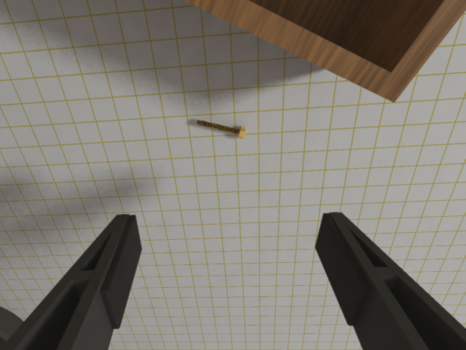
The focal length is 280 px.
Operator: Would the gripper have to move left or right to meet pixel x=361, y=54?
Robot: Pretty sure it's right.
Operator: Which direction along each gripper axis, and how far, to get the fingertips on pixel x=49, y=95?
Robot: Move the gripper 4in to the left, 1in up and 4in forward.
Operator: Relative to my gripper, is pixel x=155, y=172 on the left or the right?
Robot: left
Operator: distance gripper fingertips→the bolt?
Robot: That's about 3in.
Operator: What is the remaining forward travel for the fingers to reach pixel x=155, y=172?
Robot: Pixel x=155, y=172 is 3in ahead.
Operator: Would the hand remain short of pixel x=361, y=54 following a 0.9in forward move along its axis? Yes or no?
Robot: yes
